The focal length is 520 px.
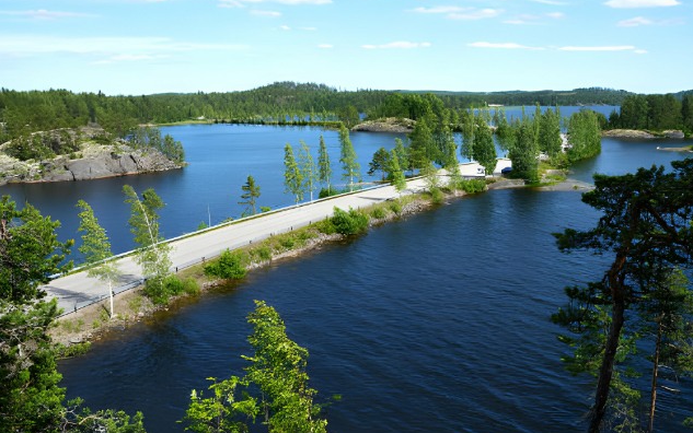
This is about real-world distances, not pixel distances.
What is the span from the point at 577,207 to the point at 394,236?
30603 millimetres

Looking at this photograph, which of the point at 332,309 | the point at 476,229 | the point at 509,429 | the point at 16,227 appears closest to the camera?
the point at 16,227

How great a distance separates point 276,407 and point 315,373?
16246 millimetres

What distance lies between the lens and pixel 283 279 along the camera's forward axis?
50.2 meters

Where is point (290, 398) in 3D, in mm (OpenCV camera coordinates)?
(-1741, 5737, 16609)

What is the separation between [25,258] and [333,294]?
3365cm

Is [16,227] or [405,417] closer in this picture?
[16,227]

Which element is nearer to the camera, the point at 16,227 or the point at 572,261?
the point at 16,227

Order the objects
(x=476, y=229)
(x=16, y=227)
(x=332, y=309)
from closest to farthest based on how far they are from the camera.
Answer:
(x=16, y=227) < (x=332, y=309) < (x=476, y=229)

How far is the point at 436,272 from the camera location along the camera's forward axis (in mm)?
51201

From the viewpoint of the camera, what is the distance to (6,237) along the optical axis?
13167 millimetres

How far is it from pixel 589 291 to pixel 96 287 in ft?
132

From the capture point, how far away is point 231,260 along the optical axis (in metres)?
50.0

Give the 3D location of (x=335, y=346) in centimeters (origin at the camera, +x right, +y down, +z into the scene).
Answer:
(-73, 911, 3677)

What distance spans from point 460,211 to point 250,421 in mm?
54538

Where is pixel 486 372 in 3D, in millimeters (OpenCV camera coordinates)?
(8886, 9858, 32752)

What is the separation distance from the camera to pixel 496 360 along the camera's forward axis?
3404cm

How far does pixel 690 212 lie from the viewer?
13532mm

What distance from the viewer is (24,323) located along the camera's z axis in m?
13.9

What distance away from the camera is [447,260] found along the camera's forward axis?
2153 inches

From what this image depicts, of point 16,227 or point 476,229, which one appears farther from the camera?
point 476,229

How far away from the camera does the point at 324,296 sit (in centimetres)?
4565

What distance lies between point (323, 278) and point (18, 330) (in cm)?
3756
